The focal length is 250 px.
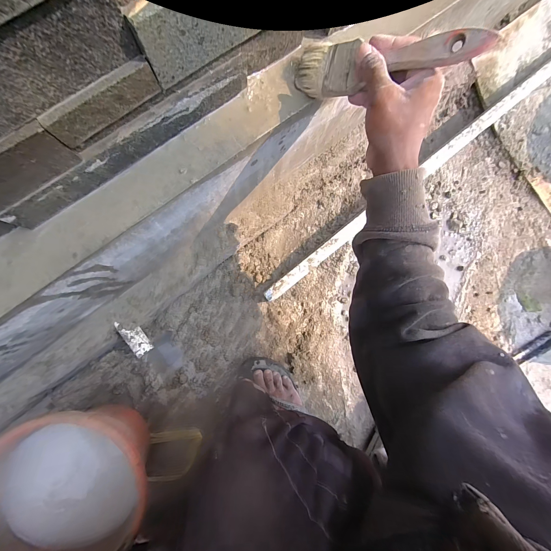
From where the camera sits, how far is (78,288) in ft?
1.104

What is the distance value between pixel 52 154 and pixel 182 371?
1.425 feet

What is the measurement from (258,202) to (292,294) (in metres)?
0.208

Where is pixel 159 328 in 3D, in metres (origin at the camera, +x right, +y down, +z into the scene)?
(-0.245, 0.113, 0.537)

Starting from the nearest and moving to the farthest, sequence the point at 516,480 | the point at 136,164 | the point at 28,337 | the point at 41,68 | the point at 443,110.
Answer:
the point at 516,480 < the point at 41,68 < the point at 136,164 < the point at 28,337 < the point at 443,110

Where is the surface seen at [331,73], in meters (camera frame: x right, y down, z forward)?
(0.064, -0.233, 0.294)

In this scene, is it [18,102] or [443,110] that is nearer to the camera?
[18,102]

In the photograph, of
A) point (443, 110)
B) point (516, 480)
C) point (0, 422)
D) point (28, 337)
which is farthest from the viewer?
point (443, 110)

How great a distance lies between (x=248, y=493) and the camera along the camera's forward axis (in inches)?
6.68

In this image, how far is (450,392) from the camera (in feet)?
0.695

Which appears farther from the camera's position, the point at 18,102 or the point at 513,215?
the point at 513,215

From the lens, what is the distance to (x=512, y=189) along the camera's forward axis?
23.97 inches

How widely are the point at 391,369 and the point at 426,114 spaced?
268mm

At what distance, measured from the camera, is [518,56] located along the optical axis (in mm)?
579

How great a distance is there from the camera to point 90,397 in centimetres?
52.6

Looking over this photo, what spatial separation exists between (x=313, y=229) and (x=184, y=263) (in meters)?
0.289

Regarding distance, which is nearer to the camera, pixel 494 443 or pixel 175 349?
pixel 494 443

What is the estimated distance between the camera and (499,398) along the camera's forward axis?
0.714 feet

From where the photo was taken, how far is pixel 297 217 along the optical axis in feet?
1.885

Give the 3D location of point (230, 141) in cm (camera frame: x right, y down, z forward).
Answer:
(-5.5, -16.3, 31.0)

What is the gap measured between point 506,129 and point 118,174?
0.820m

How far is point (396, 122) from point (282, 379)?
0.473 meters

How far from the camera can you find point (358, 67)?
10.39 inches
